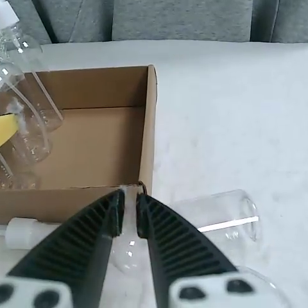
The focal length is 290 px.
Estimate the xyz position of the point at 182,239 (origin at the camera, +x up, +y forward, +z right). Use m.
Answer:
(-0.030, 0.103, 0.010)

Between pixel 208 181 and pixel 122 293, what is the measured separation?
0.397 ft

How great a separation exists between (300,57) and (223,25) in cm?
12.2

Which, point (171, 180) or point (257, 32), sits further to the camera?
point (257, 32)

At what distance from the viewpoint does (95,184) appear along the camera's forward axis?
0.270 meters

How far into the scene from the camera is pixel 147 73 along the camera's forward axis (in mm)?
312

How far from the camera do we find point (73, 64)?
1.449 ft

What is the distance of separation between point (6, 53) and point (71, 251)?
0.225 meters

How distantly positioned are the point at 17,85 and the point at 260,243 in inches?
9.28

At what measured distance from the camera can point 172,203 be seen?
249mm

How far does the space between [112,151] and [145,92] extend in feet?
0.273

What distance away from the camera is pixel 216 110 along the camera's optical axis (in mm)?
340

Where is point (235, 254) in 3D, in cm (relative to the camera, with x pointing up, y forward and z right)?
(-7.4, 21.5, 5.9)

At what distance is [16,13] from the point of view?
0.483 meters

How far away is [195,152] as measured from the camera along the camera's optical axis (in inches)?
11.52

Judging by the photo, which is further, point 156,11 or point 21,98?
point 156,11

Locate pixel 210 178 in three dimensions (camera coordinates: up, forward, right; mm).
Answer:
(-22, 268, 52)

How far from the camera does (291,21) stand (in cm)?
42.9

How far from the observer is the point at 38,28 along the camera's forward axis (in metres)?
0.506

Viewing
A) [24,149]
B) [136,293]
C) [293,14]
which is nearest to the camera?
[136,293]

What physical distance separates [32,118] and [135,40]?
0.888ft

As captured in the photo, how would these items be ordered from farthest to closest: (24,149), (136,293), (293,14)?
(293,14) > (24,149) > (136,293)

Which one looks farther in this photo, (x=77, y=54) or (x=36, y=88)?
(x=77, y=54)
